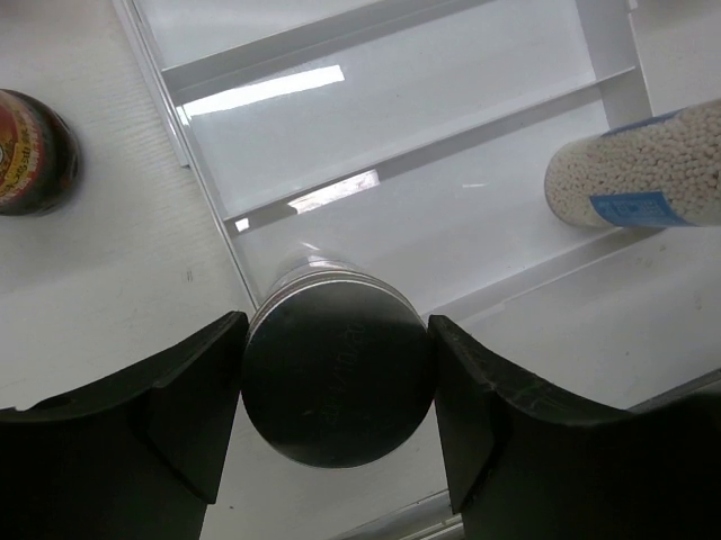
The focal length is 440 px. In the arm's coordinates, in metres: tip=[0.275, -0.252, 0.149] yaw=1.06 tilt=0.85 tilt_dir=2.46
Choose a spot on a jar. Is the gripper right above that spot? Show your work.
Jar: pixel (649, 173)
Going straight down, the gripper lands at: (336, 323)
Gap right in the picture ≈ 0.158 m
Gap up in the picture ≈ 0.063 m
Picture right, in the arm's axes = (cos(yaw), sin(yaw)) = (cos(1.06), sin(1.06)) = (0.489, 0.872)
Picture up, in the arm's axes = (-sin(yaw), cos(yaw)) = (-0.872, 0.489)
Move = gap right * picture right + gap up * picture up = 0.158 * (0.489, 0.872) + 0.063 * (-0.872, 0.489) = (0.022, 0.169) m
Goal = tip + move = (0.275, -0.252) + (0.022, 0.169) = (0.297, -0.083) m
Distance to move = sqrt(0.022^2 + 0.169^2) = 0.170 m
Lined up (within 0.02 m)? 0.170 >= 0.02, so no
